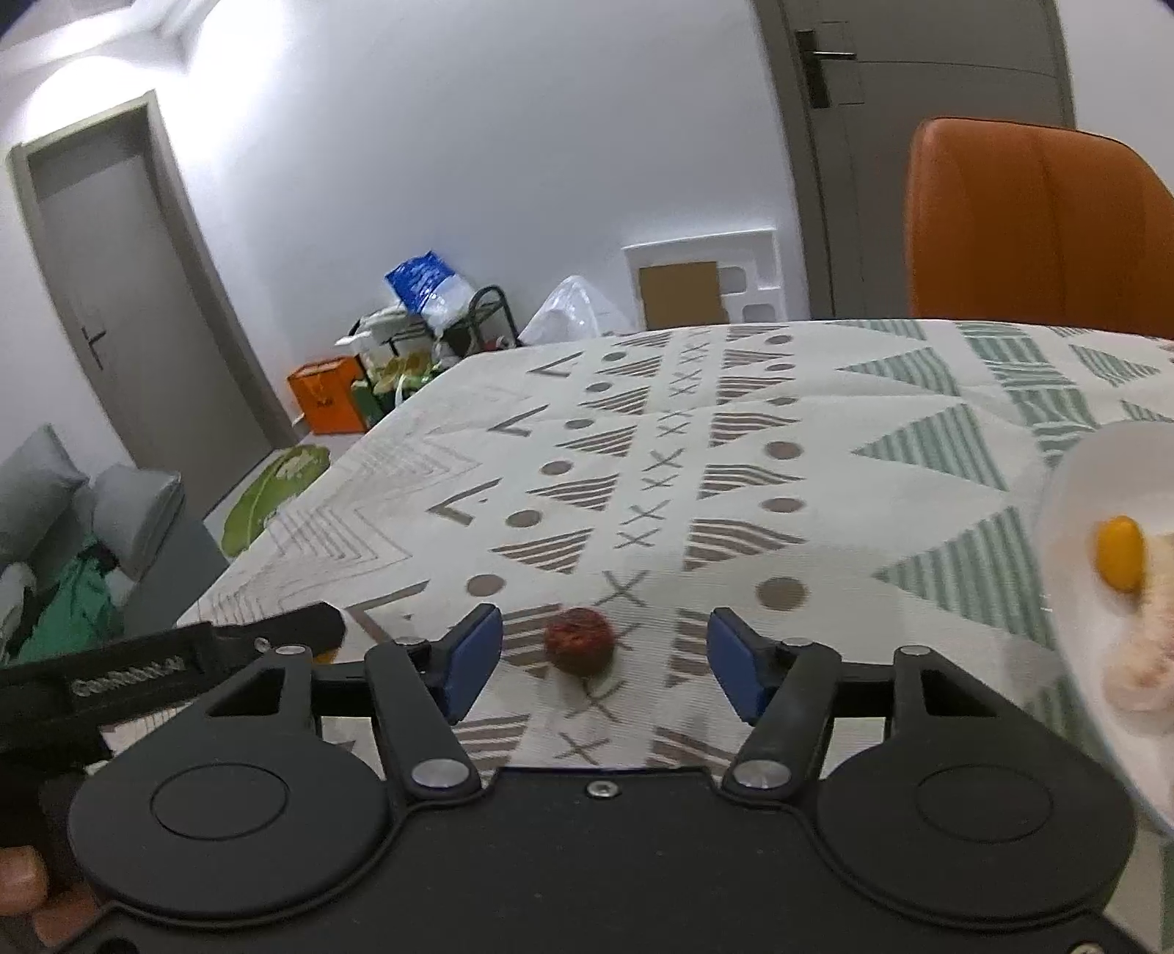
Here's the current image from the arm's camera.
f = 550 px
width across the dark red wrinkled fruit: 2.5 cm
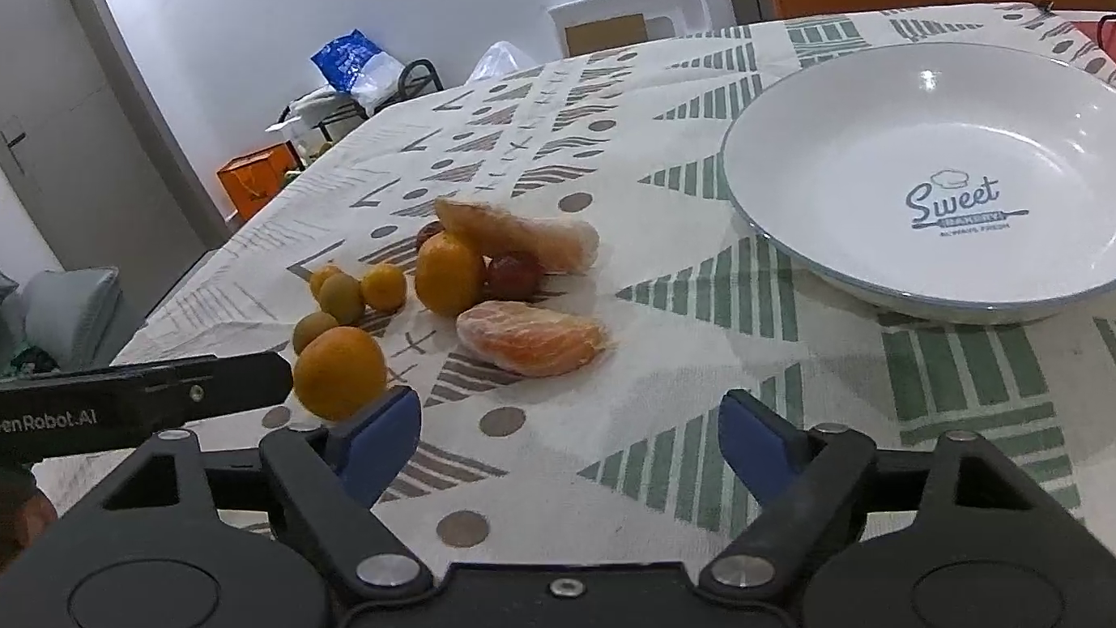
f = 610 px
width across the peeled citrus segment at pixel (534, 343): 2.7 cm
